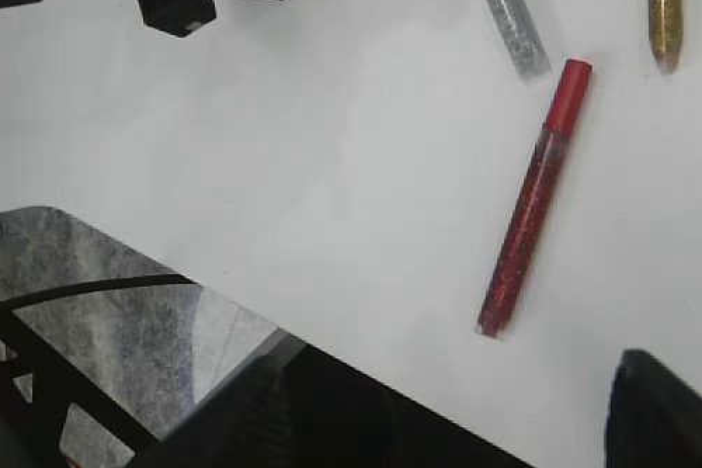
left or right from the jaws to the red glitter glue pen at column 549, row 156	right
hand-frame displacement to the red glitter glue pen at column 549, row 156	50 mm right, 25 mm down, 190 mm forward
